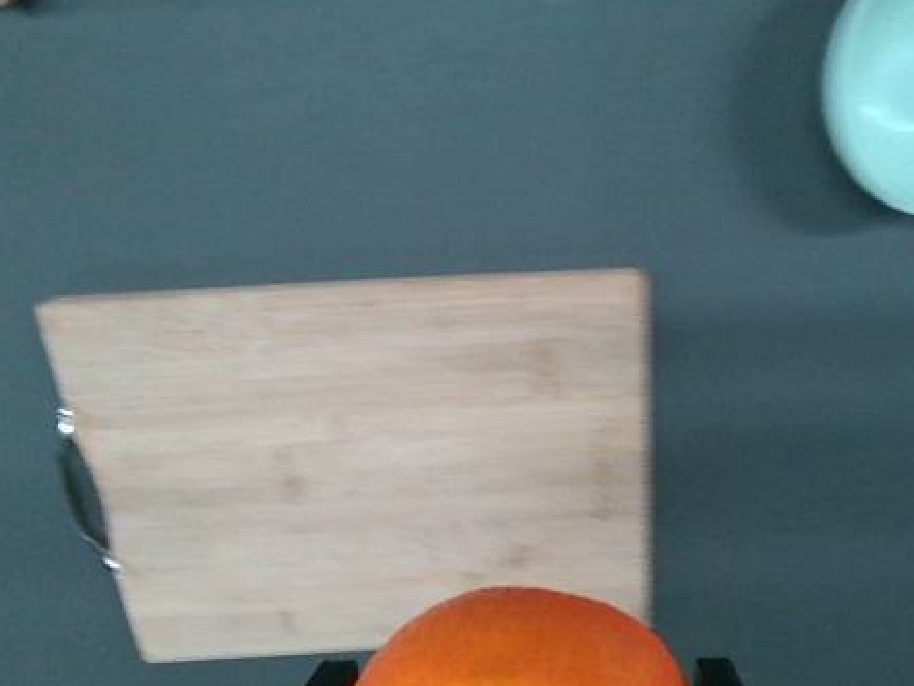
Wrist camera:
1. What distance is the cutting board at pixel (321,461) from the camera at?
about 47.3cm
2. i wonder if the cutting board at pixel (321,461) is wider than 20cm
yes
